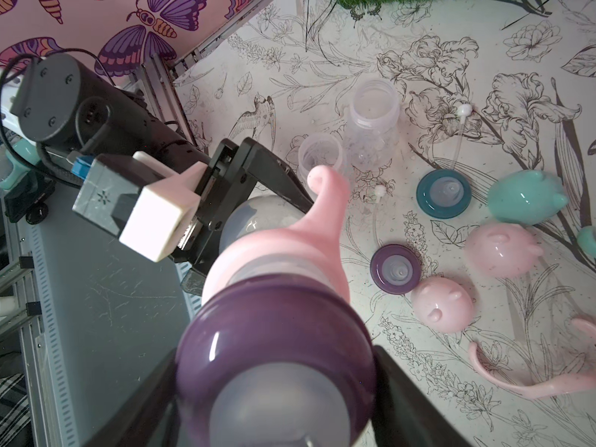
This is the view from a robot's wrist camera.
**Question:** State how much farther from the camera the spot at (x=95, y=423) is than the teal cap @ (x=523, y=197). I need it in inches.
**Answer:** 5.6

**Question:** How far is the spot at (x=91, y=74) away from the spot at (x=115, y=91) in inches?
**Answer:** 0.6

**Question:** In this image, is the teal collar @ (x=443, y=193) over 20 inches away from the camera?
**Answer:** no

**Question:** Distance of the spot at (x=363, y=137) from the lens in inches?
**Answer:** 12.9

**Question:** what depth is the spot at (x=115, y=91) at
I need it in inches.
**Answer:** 6.2

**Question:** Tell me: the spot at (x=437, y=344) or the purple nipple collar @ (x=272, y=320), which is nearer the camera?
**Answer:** purple nipple collar @ (x=272, y=320)

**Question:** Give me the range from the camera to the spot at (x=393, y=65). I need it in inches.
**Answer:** 17.2

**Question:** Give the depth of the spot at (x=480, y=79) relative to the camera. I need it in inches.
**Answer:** 15.9

